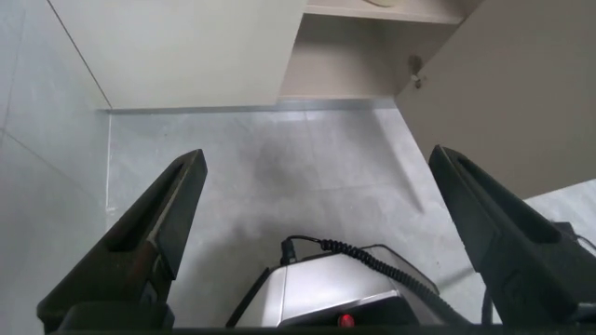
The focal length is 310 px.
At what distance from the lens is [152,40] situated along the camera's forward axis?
56.2 cm

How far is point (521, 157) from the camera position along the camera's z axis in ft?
2.072

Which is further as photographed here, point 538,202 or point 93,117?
point 538,202

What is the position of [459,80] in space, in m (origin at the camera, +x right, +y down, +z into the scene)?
(0.392, -0.220, 0.725)

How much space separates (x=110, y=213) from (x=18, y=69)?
38.9 centimetres

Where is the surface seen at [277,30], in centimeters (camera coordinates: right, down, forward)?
(-3.6, -27.8, 59.5)

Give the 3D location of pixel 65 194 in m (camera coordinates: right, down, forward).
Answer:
(-0.417, 0.040, 0.545)

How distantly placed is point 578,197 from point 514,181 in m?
0.720

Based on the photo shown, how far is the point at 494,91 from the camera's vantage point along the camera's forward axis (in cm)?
65.7

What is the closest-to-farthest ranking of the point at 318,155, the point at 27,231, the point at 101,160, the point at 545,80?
the point at 27,231 → the point at 545,80 → the point at 101,160 → the point at 318,155

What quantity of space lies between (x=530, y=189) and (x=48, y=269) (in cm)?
89.9

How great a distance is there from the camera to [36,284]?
44.0 cm

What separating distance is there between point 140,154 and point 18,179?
0.374 m

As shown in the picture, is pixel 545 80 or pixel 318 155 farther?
pixel 318 155

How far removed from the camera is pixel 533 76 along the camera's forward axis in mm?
581

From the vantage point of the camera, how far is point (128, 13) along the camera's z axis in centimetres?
50.3

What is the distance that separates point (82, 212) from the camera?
609mm

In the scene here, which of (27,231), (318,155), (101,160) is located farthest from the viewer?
(318,155)

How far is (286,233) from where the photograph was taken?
2.652 ft

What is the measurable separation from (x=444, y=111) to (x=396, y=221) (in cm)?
33.6

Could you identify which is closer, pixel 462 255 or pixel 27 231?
pixel 27 231

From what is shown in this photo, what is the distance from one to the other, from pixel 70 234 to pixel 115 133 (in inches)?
12.70

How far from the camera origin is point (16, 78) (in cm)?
42.0
